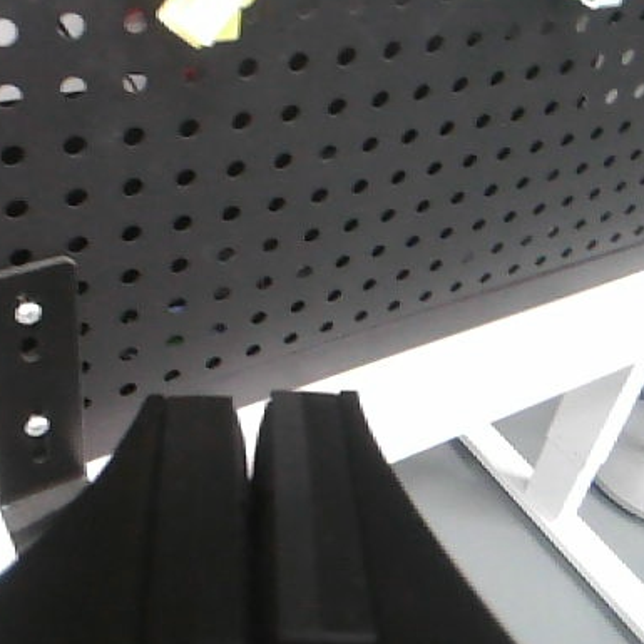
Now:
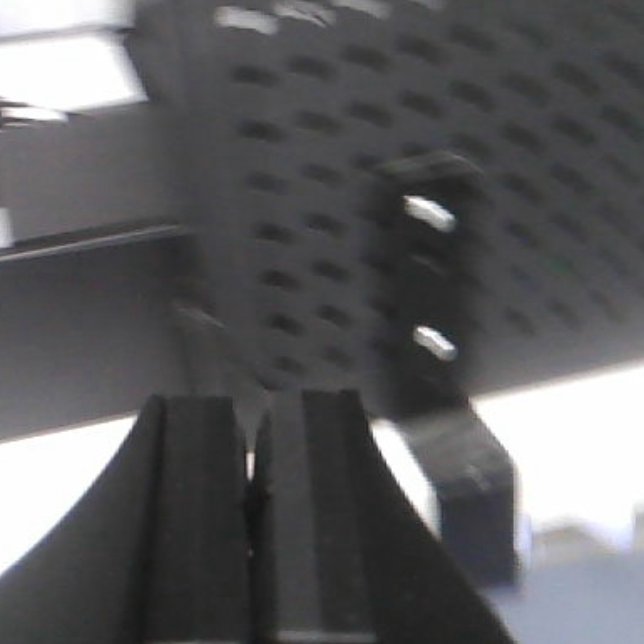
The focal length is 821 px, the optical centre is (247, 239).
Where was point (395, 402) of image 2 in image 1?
[0, 486]
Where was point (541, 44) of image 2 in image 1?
[143, 150]
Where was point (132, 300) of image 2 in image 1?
out of view
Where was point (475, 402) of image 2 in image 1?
[86, 466]
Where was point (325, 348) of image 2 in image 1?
out of view
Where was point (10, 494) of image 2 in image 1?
out of view
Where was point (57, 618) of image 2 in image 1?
on the gripper
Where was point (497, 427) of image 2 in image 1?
hidden
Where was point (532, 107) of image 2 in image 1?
[136, 208]
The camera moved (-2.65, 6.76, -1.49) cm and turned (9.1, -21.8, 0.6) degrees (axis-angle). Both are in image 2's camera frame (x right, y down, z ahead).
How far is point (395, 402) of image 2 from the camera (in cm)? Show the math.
In image 1: (0, 486)
Lens distortion: small
With the camera's turn undone = (0, 486) rotated by (-9.1, 21.8, -0.6) degrees = (318, 626)
Disparity in y = 626 - 402 = 224 px
Pixels from centre = 626 - 239 = 387 px
Depth = (focal length * move down - pixels from centre * move ahead) / disparity = (821 * 6.76 - 387 * (-1.49)) / 224 = (5549.96 - (-576.63)) / 224 = 6126.59 / 224 = 27.4 cm
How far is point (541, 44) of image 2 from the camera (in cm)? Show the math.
In image 1: (143, 150)
Lens distortion: small
With the camera's turn undone = (143, 150) rotated by (-9.1, 21.8, -0.6) degrees = (461, 281)
Disparity in y = 281 - 44 = 237 px
Pixels from centre = 281 - 239 = 42 px
Depth = (focal length * move down - pixels from centre * move ahead) / disparity = (821 * 6.76 - 42 * (-1.49)) / 237 = (5549.96 - (-62.58)) / 237 = 5612.54 / 237 = 23.7 cm
